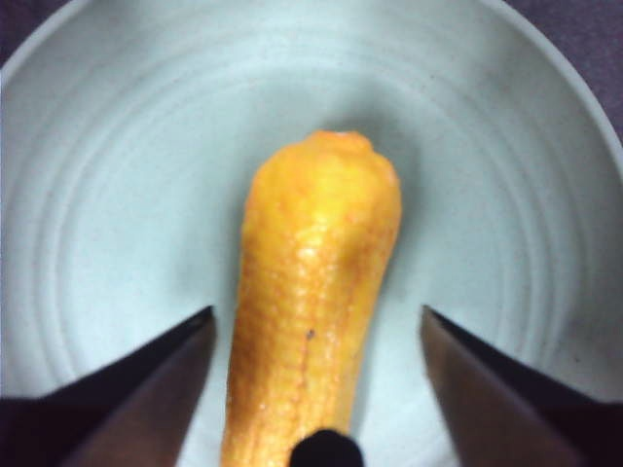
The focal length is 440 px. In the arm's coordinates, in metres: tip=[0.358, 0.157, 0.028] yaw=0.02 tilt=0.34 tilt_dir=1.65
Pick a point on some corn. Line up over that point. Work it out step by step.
Corn: pixel (311, 303)
Where the gripper would land: (318, 316)
Offset right in the image ≈ -0.002 m
Offset up in the image ≈ 0.009 m
Image right, in the arm's axes = (cos(yaw), sin(yaw)) = (cos(0.02), sin(0.02)) = (1.000, 0.020)
Image up, in the arm's axes = (-sin(yaw), cos(yaw)) = (-0.020, 1.000)
Move = offset right × image right + offset up × image up = -0.002 × (1.000, 0.020) + 0.009 × (-0.020, 1.000) = (-0.002, 0.009) m
Goal = tip + move = (0.358, 0.157) + (-0.002, 0.009) = (0.356, 0.166) m
Length of the move = √((-0.002)² + 0.009²) = 0.009 m
Lined up before the move (within 0.02 m)? 0.009 < 0.02, so yes
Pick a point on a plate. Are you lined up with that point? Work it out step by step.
Plate: pixel (106, 195)
Where the gripper would land: (318, 316)
Offset right in the image ≈ -0.069 m
Offset up in the image ≈ 0.036 m
Image right, in the arm's axes = (cos(yaw), sin(yaw)) = (cos(0.02), sin(0.02)) = (1.000, 0.020)
Image up, in the arm's axes = (-sin(yaw), cos(yaw)) = (-0.020, 1.000)
Move = offset right × image right + offset up × image up = -0.069 × (1.000, 0.020) + 0.036 × (-0.020, 1.000) = (-0.070, 0.035) m
Goal = tip + move = (0.358, 0.157) + (-0.070, 0.035) = (0.288, 0.192) m
Length of the move = √((-0.070)² + 0.035²) = 0.078 m
Lined up (within 0.02 m)? 0.078 ≥ 0.02, so no
